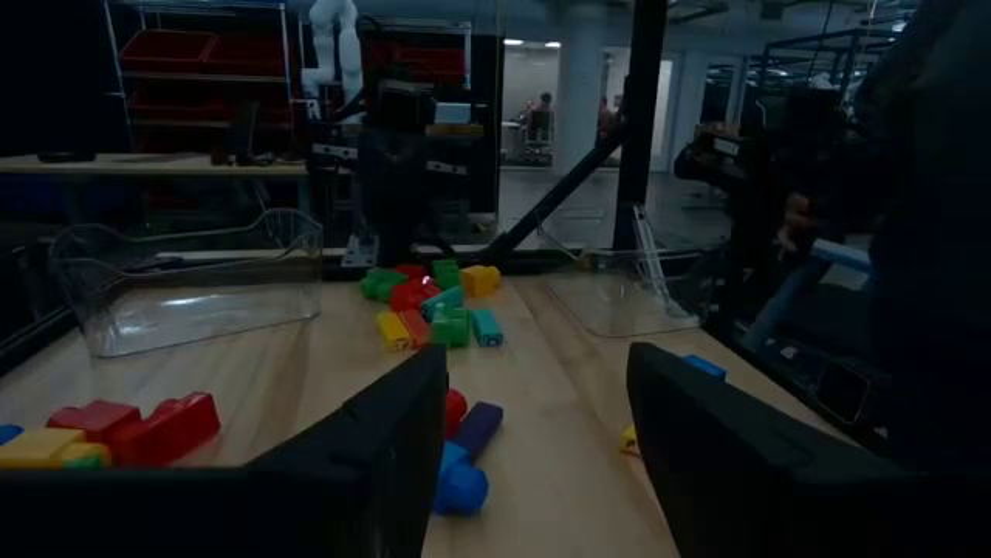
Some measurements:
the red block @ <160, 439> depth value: 348mm
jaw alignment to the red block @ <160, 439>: left 248mm / down 166mm
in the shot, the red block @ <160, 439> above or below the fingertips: below
